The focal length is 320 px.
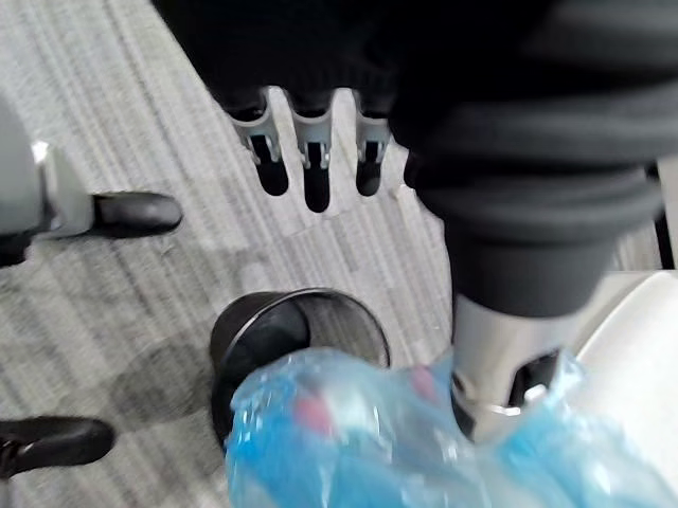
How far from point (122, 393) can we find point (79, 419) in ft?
0.189

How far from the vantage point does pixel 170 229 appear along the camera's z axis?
0.506 m

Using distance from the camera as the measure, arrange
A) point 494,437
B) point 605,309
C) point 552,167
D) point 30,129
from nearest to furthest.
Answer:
point 552,167 → point 494,437 → point 30,129 → point 605,309

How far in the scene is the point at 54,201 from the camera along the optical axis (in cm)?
26.5

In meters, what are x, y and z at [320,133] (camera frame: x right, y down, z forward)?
(-0.013, -0.057, 0.143)

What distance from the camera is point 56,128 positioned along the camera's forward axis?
0.451 meters

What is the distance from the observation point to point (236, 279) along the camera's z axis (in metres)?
0.558

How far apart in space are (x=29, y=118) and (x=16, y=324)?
0.282m

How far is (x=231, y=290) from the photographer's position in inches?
21.79

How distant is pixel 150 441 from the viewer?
1.617 feet

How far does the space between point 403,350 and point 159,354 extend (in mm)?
478

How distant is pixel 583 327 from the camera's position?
587mm

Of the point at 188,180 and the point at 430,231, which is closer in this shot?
the point at 188,180

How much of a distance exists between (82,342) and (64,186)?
276 mm

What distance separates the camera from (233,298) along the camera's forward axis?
21.86 inches

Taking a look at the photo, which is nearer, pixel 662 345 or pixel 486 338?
pixel 486 338

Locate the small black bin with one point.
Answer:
[237, 349]

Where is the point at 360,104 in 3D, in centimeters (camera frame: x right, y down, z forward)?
(0.4, -6.2, 12.6)
